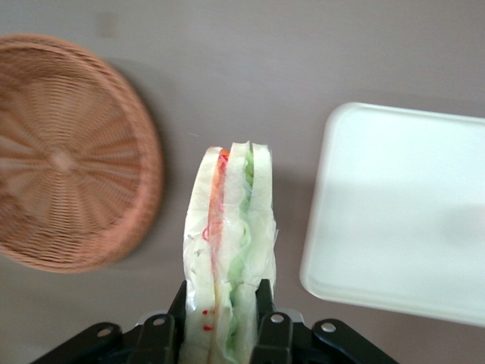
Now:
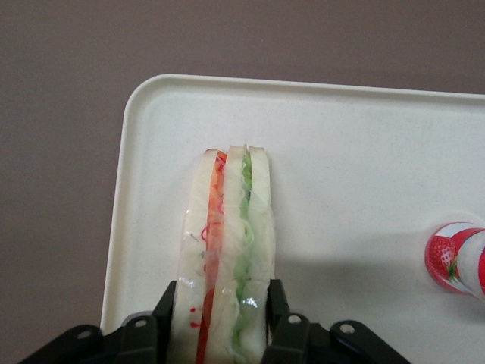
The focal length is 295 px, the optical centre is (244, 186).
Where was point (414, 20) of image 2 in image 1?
out of view
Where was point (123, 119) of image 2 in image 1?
[319, 126]
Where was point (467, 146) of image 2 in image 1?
out of view
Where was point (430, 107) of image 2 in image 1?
out of view
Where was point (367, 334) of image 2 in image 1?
on the gripper
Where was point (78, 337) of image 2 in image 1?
on the gripper
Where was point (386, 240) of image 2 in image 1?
[473, 208]
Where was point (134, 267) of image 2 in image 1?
[322, 214]
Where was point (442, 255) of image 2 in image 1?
out of view
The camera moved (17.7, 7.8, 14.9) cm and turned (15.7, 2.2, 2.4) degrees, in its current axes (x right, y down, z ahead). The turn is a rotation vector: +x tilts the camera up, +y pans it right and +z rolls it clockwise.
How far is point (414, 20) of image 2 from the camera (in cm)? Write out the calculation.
Same point in image 1: out of view, so can't triangulate
Depth ≈ 22.6 cm
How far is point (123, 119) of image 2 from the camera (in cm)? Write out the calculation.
Same point in image 1: (319, 126)
Lens distortion: small
Corrected for the turn = (319, 126) rotated by (-15.7, -2.2, -2.4) degrees = (305, 205)
Shift in x = 305 - 123 = 182 px
Pixels from centre = 305 - 244 = 61 px
Depth = (focal length * move right - pixels from centre * move ahead) / shift = (295 * 17.7 - 61 * 14.9) / 182 = (5221.5 - 908.9) / 182 = 4312.6 / 182 = 23.7 cm
